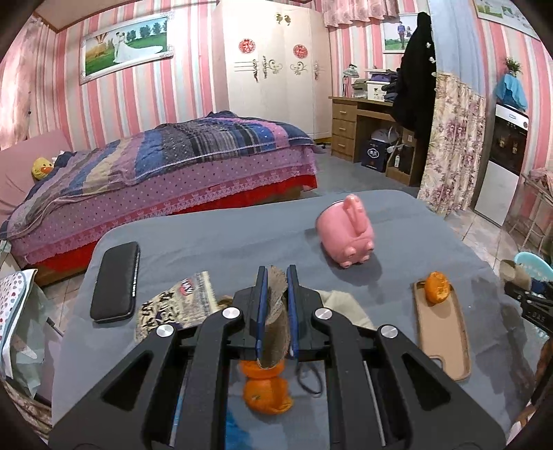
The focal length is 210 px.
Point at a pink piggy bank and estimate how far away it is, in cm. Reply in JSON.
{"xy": [347, 235], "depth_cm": 26.2}
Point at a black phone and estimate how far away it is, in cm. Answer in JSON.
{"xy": [115, 280], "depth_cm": 24.5}
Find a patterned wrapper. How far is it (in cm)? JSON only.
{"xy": [176, 305], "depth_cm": 20.0}
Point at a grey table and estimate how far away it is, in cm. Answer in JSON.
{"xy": [225, 242], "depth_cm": 33.6}
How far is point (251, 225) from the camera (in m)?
0.371
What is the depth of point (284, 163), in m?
1.199
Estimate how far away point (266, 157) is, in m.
1.128
